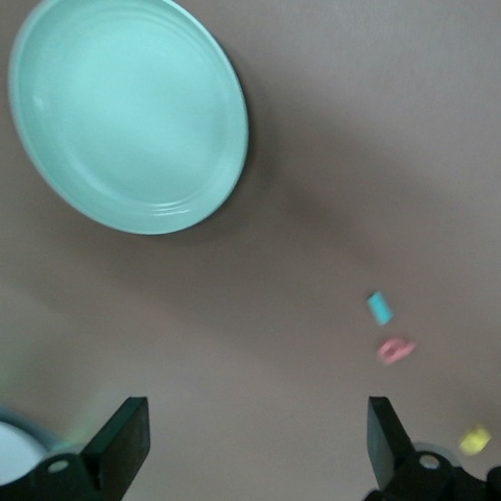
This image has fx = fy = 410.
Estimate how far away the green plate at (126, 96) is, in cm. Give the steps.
True size ≈ 20.0 cm
Opposite edges: (14, 116), (246, 116)
Size in pixels = 246 − 14 = 232 px
Distance = focal length × true size ÷ size in pixels = 410 × 20.0 ÷ 232 = 35.3 cm
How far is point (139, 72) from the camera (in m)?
0.337
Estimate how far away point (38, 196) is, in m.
0.400
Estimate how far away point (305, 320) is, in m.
0.433
